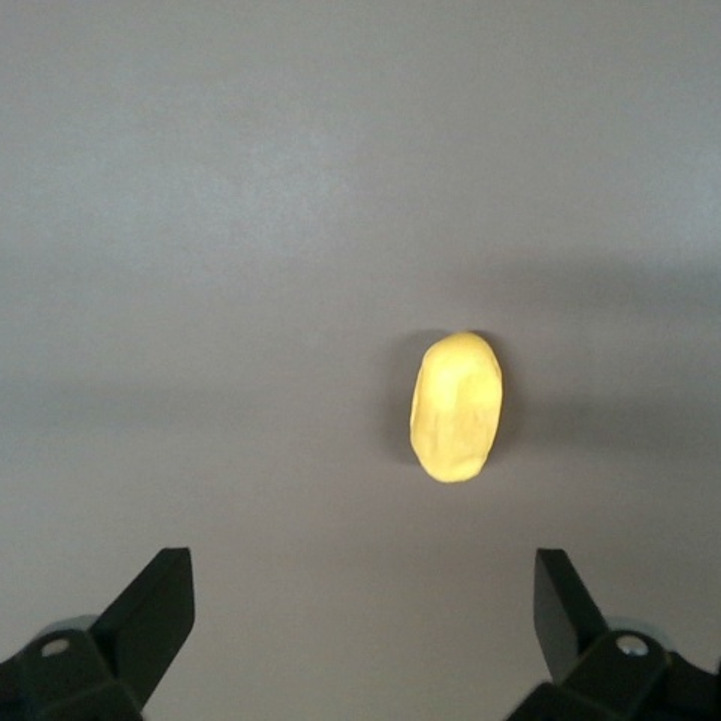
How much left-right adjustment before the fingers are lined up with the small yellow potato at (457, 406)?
It's 4.1cm to the right.

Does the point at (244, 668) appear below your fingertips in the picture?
Yes.

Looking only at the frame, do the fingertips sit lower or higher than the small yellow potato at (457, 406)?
In the frame, the fingertips appear lower than the small yellow potato at (457, 406).

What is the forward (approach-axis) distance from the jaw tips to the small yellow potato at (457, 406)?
16.3cm or so.

